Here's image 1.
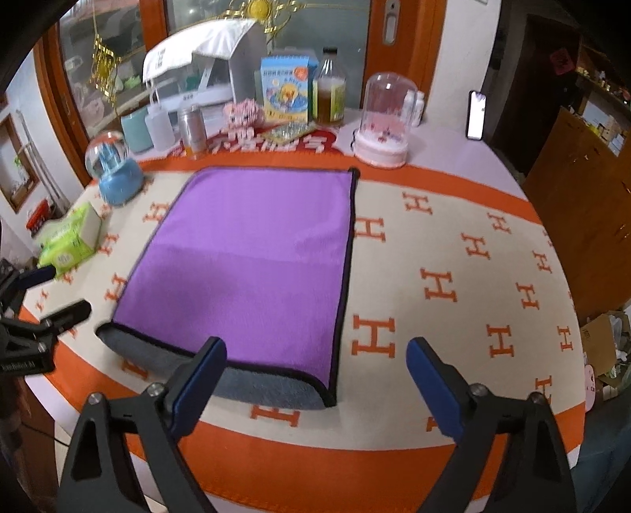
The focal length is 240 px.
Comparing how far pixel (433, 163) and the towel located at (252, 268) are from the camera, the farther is pixel (433, 163).
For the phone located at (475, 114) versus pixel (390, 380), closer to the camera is pixel (390, 380).
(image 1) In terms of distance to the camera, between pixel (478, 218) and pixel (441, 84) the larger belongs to pixel (441, 84).
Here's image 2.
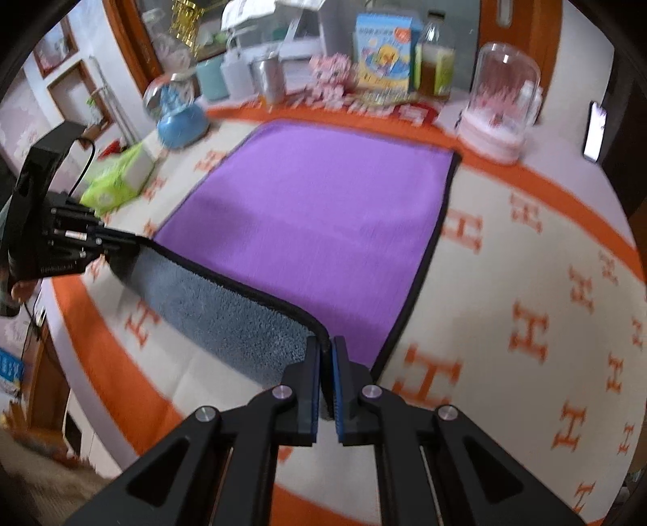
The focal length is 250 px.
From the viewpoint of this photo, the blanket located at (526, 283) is 17.9 centimetres away.
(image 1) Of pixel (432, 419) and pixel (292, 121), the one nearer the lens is pixel (432, 419).
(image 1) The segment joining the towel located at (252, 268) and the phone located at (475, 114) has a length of 73.7 centimetres.
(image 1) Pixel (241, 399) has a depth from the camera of 19.3 centimetres.
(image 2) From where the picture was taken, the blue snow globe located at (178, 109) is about 29.8 centimetres away.
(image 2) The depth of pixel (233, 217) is 24.4 centimetres.
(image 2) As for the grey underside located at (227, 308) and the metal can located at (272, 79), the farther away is the metal can.
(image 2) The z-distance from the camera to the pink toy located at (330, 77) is 34.9 centimetres.
